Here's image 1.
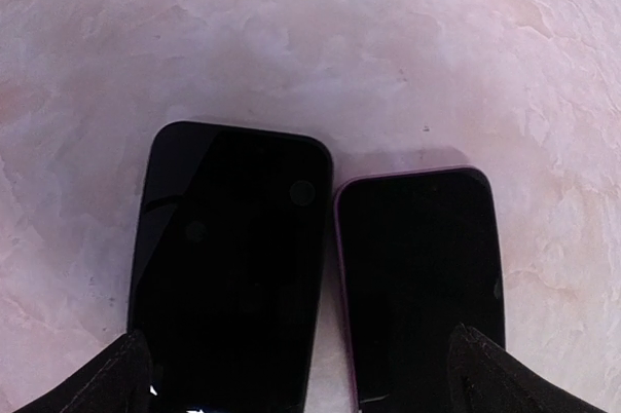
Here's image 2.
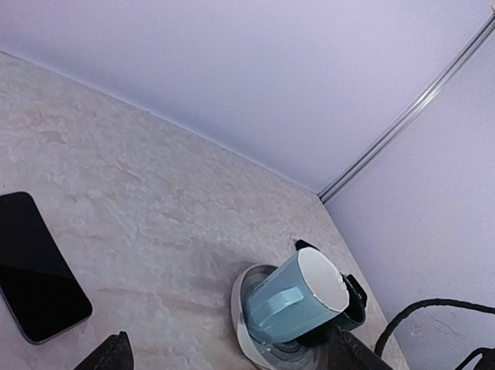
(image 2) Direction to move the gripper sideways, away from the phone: right.
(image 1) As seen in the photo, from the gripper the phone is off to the right.
